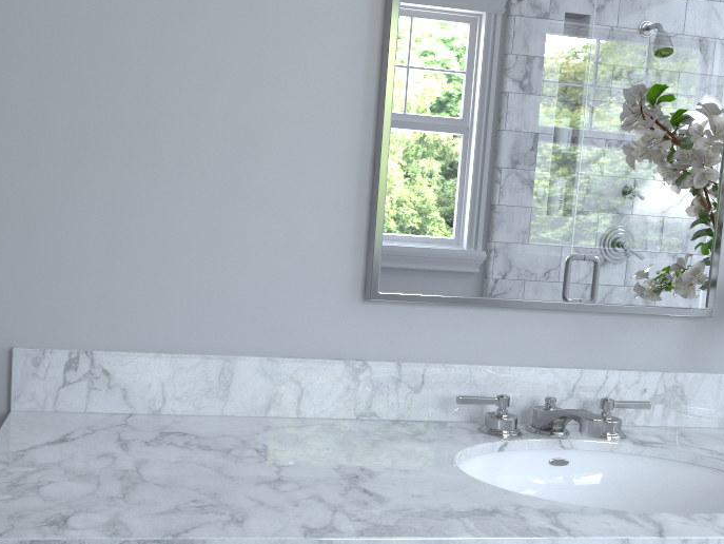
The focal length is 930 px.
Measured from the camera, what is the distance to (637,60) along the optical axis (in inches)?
70.1

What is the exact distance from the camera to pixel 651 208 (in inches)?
71.3

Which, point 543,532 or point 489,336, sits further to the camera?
point 489,336

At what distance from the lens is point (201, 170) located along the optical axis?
1635 millimetres

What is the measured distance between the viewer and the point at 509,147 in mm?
1735

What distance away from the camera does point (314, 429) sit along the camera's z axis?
161 cm

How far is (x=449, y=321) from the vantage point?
5.78 feet

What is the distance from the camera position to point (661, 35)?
1.79 meters

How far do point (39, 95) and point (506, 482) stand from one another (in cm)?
104

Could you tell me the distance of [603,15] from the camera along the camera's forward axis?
5.76 feet

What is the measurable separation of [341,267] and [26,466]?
0.68 metres

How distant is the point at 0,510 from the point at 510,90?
1132 mm

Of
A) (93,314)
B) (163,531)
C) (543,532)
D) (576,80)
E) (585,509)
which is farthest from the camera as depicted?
(576,80)

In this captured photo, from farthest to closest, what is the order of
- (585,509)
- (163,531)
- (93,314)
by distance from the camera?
(93,314), (585,509), (163,531)

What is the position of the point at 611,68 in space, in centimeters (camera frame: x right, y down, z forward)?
(46, -38, 177)

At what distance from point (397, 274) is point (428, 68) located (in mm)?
371

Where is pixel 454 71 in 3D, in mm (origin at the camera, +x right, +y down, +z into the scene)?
(165, -358, 1700)

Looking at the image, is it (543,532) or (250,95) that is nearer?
(543,532)

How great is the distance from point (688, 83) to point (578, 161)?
264 millimetres

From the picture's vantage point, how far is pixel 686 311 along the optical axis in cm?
184

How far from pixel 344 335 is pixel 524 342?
0.35 metres

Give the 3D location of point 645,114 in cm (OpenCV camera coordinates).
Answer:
(53, -29, 179)

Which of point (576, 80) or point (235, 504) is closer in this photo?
point (235, 504)
